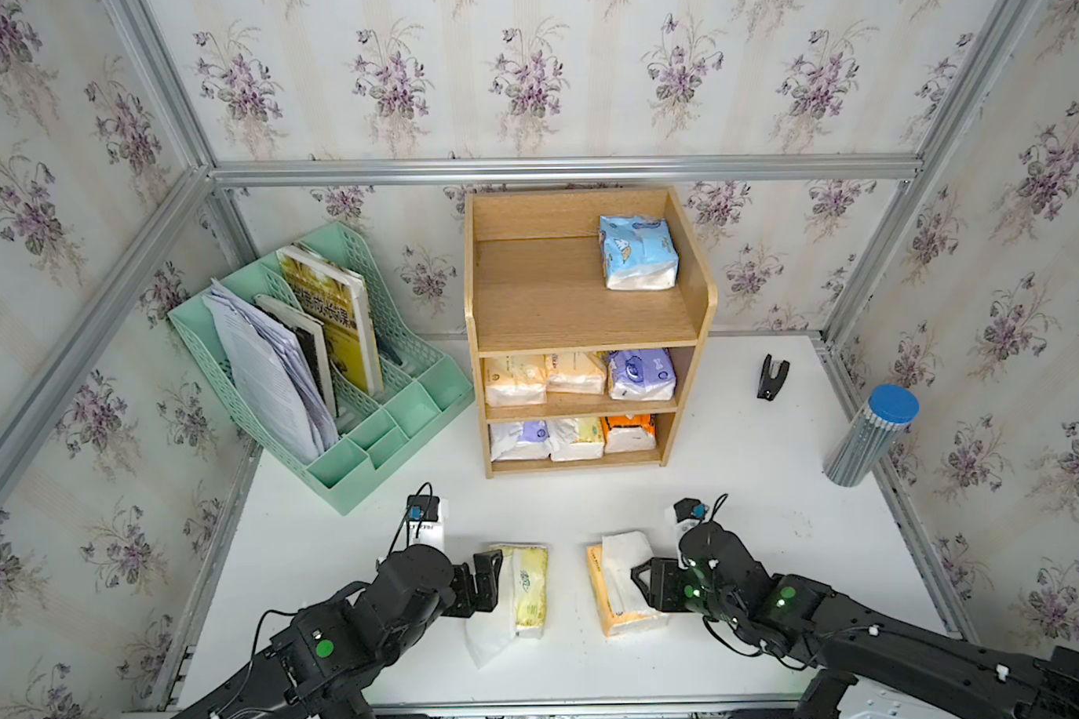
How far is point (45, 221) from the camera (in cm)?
67.4
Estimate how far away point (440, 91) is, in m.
0.889
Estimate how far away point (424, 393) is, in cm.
104.9
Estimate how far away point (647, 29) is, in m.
0.833
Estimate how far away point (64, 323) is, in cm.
70.1
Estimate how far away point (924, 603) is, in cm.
88.3
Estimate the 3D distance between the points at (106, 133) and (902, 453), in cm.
136.6
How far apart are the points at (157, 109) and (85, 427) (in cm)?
48.0
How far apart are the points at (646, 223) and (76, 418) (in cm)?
81.7
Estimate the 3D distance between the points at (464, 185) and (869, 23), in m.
0.661
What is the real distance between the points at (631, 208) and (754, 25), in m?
0.305
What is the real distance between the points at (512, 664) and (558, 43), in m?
0.905
